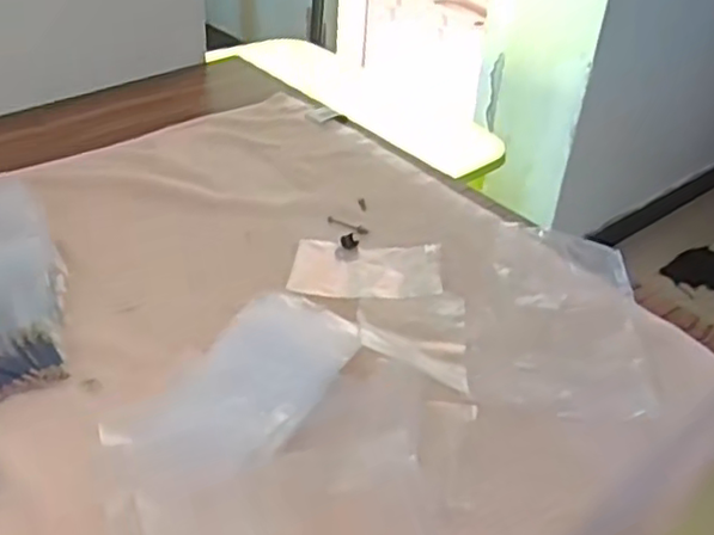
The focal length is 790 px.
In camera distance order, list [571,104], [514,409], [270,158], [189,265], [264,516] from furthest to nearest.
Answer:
[571,104] → [270,158] → [189,265] → [514,409] → [264,516]

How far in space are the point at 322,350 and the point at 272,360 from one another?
3.4 cm

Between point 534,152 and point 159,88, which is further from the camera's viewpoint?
point 534,152

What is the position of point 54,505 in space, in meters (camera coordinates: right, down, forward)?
(-0.172, 0.135, 0.453)

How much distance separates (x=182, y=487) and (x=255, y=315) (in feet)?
0.448

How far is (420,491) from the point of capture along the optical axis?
1.534ft

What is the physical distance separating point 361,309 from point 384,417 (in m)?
0.117

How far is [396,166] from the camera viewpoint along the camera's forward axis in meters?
0.782

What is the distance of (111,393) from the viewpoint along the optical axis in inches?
20.62

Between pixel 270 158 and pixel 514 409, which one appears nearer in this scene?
pixel 514 409

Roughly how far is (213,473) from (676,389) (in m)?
0.304

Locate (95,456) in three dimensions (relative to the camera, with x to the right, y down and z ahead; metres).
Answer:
(-0.156, 0.113, 0.476)

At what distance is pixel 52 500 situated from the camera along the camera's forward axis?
1.495ft

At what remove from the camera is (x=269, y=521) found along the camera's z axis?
0.450 meters

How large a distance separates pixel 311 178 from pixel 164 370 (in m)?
0.286

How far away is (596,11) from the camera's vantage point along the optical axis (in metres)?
1.571

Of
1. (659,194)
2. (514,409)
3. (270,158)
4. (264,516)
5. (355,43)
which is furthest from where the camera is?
(355,43)

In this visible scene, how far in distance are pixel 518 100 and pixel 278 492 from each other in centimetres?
149.8

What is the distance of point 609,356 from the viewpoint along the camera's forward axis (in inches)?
22.37

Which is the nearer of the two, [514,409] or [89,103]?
[514,409]

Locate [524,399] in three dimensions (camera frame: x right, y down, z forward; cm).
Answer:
(11.1, 8.8, 52.6)

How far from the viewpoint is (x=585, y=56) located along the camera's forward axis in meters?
1.610

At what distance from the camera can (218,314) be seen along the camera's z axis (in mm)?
595
